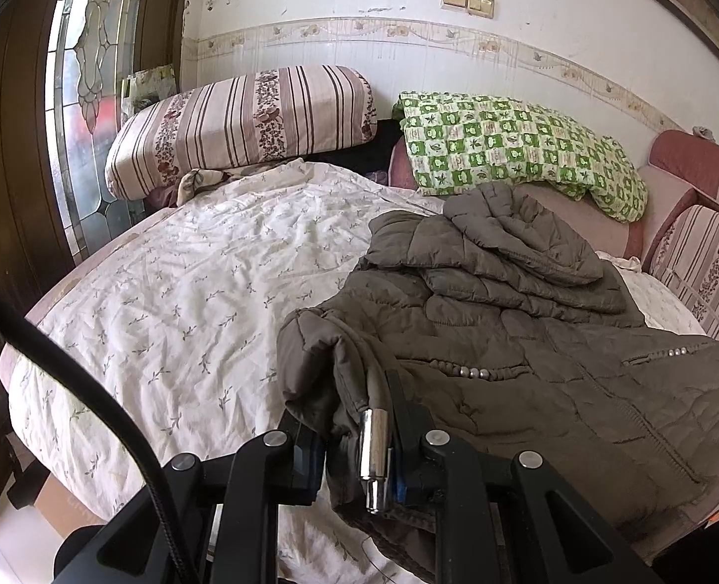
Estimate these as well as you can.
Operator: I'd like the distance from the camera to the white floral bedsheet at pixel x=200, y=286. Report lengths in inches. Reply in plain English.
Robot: About 14.6 inches from the camera.
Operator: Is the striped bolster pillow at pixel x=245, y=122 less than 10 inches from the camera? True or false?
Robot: false
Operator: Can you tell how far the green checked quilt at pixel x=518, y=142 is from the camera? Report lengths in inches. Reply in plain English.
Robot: The depth is 22.9 inches.
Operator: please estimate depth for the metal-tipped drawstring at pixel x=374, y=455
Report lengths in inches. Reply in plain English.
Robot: Roughly 3.0 inches from the viewpoint.
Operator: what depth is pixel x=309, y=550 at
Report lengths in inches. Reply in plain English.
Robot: 5.5 inches.
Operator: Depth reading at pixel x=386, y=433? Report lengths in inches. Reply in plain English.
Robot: 3.2 inches or so.
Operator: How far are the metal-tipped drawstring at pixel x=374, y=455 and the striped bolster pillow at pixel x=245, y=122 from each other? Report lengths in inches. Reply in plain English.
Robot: Just about 30.4 inches.
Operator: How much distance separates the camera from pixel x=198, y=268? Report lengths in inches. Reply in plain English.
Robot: It's roughly 16.0 inches from the lens.
